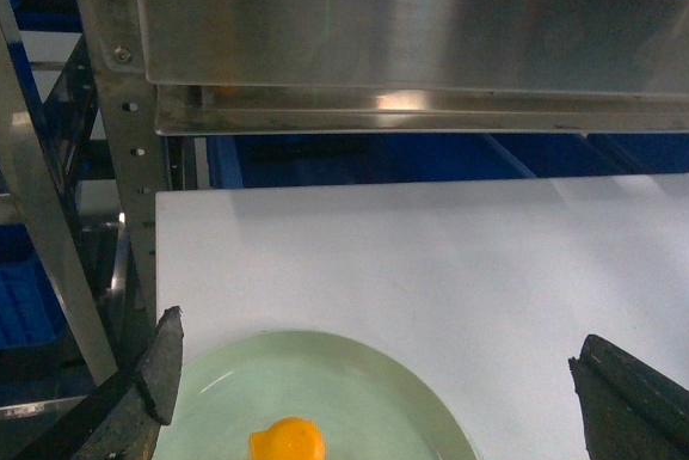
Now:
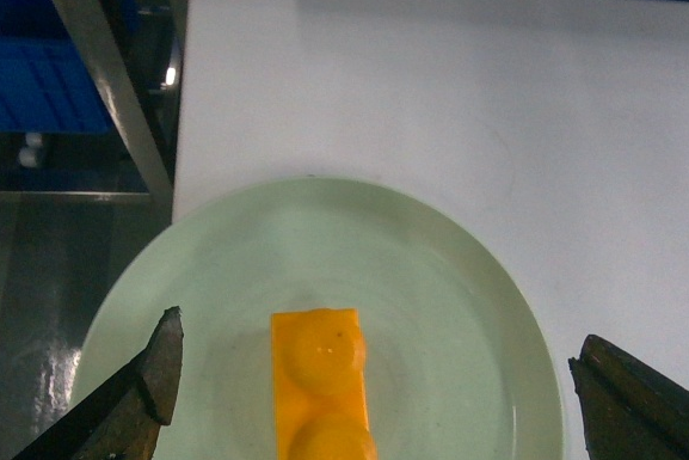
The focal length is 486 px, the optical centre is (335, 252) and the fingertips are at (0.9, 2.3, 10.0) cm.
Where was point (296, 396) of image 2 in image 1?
out of view
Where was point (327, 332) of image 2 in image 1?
[293, 432]
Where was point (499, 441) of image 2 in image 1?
out of view
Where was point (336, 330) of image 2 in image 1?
[299, 429]
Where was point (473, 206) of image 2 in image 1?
[390, 338]
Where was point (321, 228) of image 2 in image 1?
[278, 372]
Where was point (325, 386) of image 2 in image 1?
out of view
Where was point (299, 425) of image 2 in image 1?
out of view
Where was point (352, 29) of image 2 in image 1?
[279, 226]
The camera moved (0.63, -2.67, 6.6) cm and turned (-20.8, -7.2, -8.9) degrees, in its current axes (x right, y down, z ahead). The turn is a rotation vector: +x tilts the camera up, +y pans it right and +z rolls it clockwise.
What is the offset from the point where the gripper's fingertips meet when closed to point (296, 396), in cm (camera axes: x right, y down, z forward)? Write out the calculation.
Same point in image 1: out of view, so can't triangulate
Depth ≈ 14.6 cm
Right of the camera = (x - centre x) · depth / focal length = (296 - 335) · 14.6 / 486 = -1.2 cm
Down from the camera = (y - centre y) · depth / focal length = (396 - 252) · 14.6 / 486 = 4.3 cm
Offset = (right, down, depth) - fingertips = (-1.2, 4.3, 14.6) - (0.9, 2.3, 10.0) = (-2.1, 2.0, 4.6) cm
Is that point where the fingertips would close? no
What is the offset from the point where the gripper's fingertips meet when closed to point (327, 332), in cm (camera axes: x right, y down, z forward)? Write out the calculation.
Same point in image 1: (293, 432)
Lens distortion: small
With the camera's turn undone = (293, 432) rotated by (20.8, 7.2, 8.9) degrees = (343, 245)
Parallax in y = 245 - 332 = -87 px
Pixels from centre = 245 - 252 = -7 px
Depth = (focal length · move down - pixels from centre · move ahead) / parallax = (486 · (-2.67) - (-7) · 6.6) / (-87) = (-1297.62 - (-46.2)) / (-87) = -1251.42 / (-87) = 14.4 cm
Right of the camera = (x - centre x) · depth / focal length = (327 - 335) · 14.4 / 486 = -0.2 cm
Down from the camera = (y - centre y) · depth / focal length = (332 - 252) · 14.4 / 486 = 2.4 cm
Offset = (right, down, depth) - fingertips = (-0.2, 2.4, 14.4) - (0.9, 2.3, 10.0) = (-1.1, 0.1, 4.4) cm
Is that point where the fingertips would close? no
